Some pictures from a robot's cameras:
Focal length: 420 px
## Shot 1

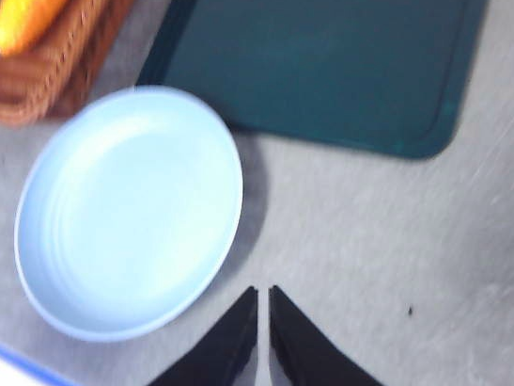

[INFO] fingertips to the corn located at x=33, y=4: Left by 213 millimeters; up by 96 millimeters; forward by 331 millimeters
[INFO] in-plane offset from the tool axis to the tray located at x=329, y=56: Right by 53 millimeters; up by 54 millimeters
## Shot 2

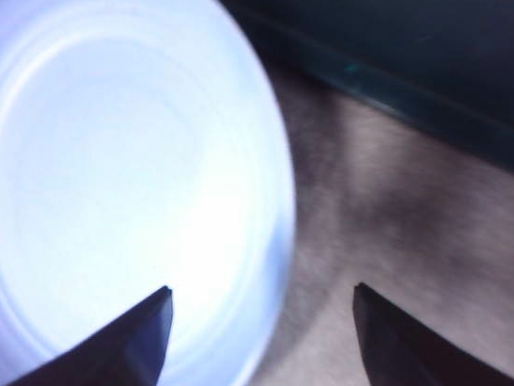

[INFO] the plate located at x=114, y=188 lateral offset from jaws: Left by 67 millimeters
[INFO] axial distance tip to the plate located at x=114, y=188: 75 millimeters
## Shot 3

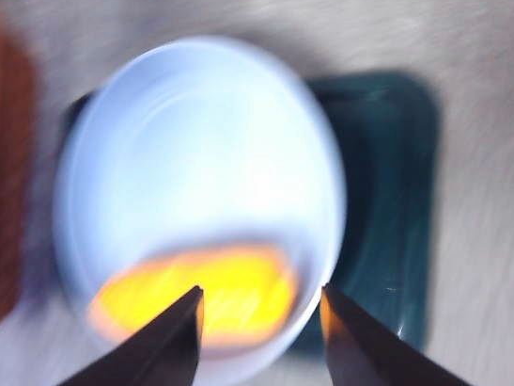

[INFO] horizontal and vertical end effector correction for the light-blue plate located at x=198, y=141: Left by 41 millimeters; up by 6 millimeters
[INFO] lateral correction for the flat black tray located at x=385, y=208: Right by 65 millimeters
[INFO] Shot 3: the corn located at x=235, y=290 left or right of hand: Left
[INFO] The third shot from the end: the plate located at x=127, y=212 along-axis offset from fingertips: 217 millimeters
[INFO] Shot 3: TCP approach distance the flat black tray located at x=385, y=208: 101 millimeters
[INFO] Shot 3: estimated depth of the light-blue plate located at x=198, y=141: 276 millimeters
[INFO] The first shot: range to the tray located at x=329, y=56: 330 millimeters
